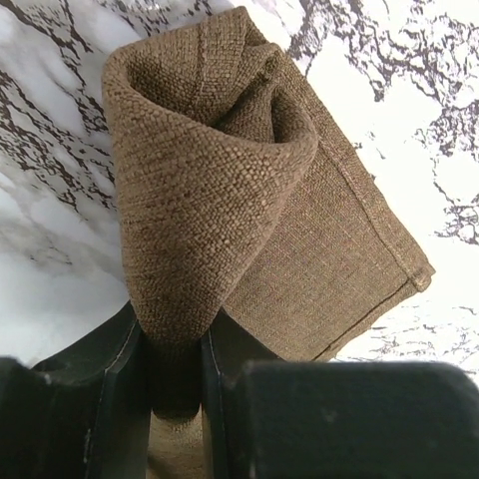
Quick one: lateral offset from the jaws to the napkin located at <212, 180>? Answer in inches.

Right: 0.4 in

